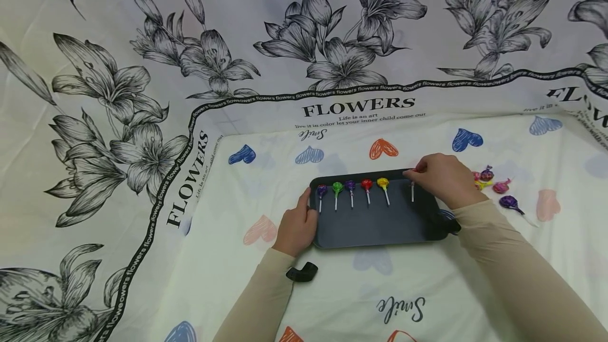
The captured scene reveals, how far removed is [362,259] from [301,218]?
6.15 inches

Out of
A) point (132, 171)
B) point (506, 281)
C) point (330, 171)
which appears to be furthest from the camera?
point (330, 171)

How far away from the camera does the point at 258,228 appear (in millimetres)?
522

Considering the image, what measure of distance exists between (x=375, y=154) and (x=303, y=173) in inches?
8.07

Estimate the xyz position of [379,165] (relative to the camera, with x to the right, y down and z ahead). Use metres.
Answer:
(0.183, -0.017, 0.590)

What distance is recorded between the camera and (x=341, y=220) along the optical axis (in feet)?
1.662

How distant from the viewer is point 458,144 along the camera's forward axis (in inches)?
23.09

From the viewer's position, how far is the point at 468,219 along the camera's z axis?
13.54 inches

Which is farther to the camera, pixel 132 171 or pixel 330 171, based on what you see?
pixel 330 171

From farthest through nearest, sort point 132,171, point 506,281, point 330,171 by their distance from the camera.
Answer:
point 330,171 → point 132,171 → point 506,281

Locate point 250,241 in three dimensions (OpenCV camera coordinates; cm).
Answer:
(-13.5, 17.9, 50.7)

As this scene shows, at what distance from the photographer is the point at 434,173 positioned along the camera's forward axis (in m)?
0.401

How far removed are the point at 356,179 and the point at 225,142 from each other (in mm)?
439

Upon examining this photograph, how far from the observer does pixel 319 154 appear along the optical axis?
0.635 meters

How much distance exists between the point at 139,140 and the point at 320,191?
1.300 feet

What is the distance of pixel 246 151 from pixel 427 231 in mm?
523

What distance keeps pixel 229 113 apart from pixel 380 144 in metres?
0.438

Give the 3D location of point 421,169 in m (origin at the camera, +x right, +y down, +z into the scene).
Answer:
(0.238, -0.004, 0.476)

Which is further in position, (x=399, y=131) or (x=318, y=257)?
(x=399, y=131)

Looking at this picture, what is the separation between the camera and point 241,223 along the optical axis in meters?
0.537

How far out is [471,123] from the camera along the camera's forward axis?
62.3 cm

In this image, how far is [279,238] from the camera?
1.465 feet

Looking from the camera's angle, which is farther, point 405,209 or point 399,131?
point 399,131
